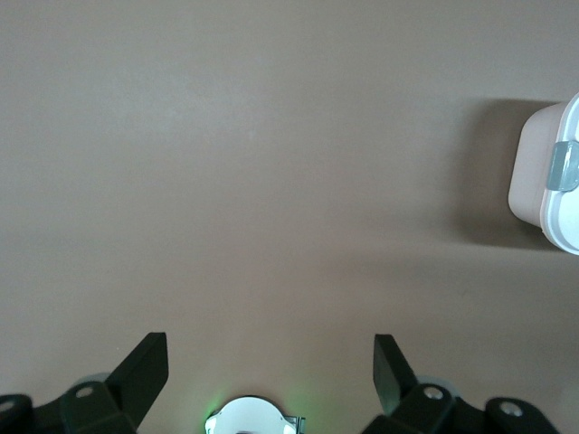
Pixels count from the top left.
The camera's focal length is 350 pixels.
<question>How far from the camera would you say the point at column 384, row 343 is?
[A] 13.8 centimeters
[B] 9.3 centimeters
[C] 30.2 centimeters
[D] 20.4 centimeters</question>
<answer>[A]</answer>
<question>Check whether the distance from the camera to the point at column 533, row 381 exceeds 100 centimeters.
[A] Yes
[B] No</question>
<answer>[B]</answer>
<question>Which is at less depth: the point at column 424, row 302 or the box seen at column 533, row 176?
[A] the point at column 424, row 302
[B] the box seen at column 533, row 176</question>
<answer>[B]</answer>
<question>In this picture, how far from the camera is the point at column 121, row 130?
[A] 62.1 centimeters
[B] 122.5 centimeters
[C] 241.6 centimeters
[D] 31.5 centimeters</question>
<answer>[A]</answer>
